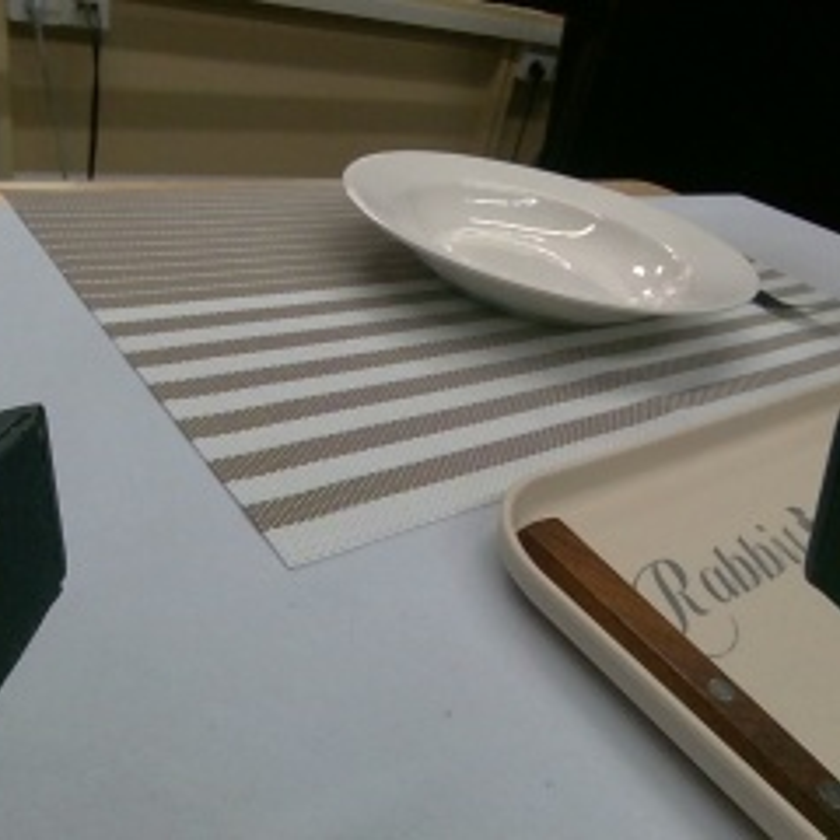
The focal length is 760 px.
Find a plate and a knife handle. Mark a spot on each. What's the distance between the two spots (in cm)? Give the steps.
Plate: pixel (568, 253), depth ~ 44.3 cm
Knife handle: pixel (568, 561), depth ~ 19.7 cm
Offset in the image plane ~ 15.1 cm
Depth offset = 44.3 - 19.7 = 24.6 cm
Straight-line distance = sqrt(offset in the image plane**2 + depth offset**2) = sqrt(15.1**2 + 24.6**2) = 28.9 cm
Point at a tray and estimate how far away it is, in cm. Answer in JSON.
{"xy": [684, 505], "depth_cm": 25.0}
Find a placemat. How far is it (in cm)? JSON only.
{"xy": [365, 397], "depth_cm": 27.8}
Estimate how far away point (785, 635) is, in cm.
20.8
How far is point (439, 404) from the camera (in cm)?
28.3
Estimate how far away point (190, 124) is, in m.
1.579
